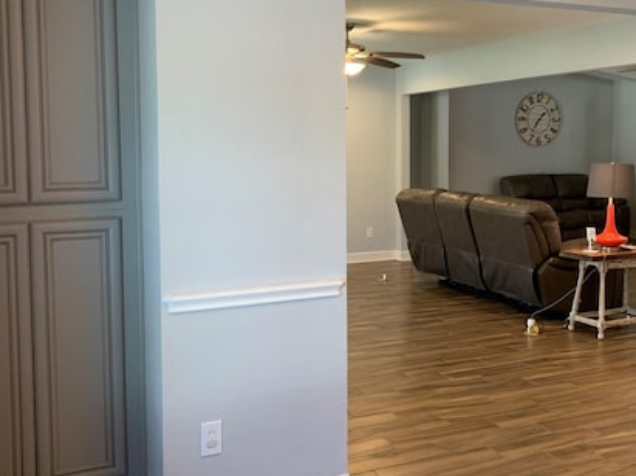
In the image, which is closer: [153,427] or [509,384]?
[153,427]

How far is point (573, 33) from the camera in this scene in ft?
20.3

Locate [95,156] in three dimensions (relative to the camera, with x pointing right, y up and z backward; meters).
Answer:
(-0.81, 0.30, -2.74)

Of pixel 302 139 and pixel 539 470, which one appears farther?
pixel 539 470

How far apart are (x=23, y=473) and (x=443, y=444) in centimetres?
177

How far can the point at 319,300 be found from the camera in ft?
9.14

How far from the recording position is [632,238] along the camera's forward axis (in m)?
9.99

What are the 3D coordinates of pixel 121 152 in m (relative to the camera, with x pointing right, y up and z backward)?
(-0.72, 0.32, -2.77)

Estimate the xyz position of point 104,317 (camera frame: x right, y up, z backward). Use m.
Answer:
(-0.78, -0.29, -2.82)

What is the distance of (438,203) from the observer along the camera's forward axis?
259 inches

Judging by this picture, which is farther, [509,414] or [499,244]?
[499,244]

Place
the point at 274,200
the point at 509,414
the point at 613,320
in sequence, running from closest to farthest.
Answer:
1. the point at 274,200
2. the point at 509,414
3. the point at 613,320

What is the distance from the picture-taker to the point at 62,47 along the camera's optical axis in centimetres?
265

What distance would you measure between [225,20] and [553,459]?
2305mm

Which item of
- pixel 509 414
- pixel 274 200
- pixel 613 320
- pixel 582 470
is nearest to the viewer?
pixel 274 200

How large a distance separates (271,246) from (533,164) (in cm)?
772

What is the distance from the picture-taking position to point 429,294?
6793 millimetres

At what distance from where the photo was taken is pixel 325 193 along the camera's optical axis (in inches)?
108

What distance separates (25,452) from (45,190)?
3.06 ft

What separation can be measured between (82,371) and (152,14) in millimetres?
1314

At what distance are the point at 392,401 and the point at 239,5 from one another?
7.74 feet

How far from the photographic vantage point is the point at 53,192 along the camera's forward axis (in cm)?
270

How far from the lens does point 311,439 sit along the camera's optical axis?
2.84 m
